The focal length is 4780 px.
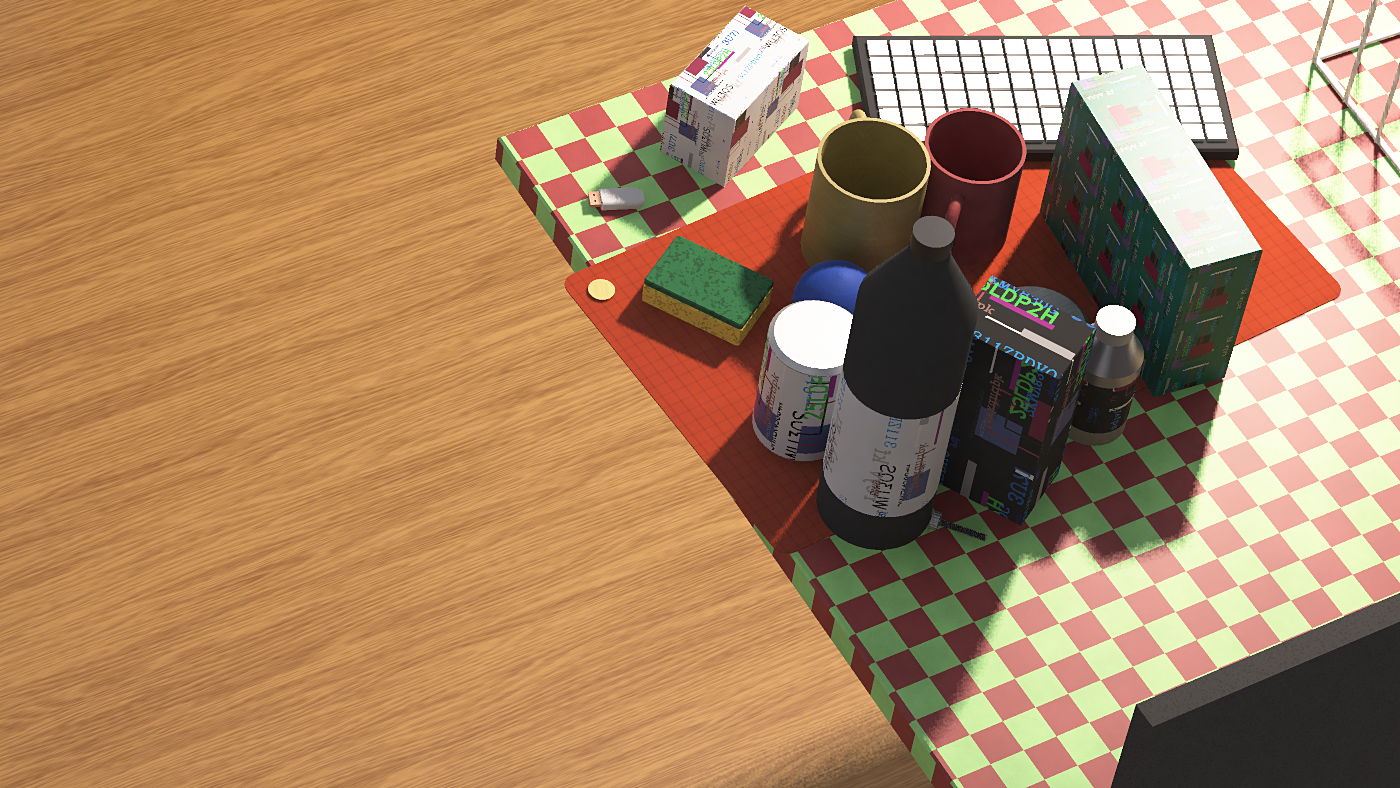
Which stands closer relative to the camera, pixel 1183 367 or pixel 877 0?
pixel 1183 367

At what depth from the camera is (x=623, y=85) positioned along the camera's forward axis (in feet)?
16.779

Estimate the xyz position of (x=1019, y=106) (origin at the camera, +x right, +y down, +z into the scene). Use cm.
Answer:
(25.8, -23.3, 386.4)

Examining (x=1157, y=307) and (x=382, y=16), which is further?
(x=382, y=16)

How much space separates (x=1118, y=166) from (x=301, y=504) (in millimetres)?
1300

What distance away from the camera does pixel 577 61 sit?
5.129 metres

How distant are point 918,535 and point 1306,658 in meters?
0.486

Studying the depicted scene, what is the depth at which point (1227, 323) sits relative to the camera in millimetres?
3665

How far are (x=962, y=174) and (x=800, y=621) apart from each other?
0.973 metres

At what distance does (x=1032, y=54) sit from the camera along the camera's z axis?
12.803 feet

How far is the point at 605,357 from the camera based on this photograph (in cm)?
487.0

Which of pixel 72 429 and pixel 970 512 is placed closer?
pixel 970 512

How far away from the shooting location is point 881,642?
3.524 m

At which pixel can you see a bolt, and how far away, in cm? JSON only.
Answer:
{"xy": [952, 526], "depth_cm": 359.0}

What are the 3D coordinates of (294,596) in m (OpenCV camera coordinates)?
(-0.393, 0.196, 4.634)

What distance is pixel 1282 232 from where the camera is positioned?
3.829 meters

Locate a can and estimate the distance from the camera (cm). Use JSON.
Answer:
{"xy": [800, 379], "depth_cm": 354.7}

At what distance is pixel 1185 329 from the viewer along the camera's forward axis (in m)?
3.647

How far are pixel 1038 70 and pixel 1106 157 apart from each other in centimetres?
23.5
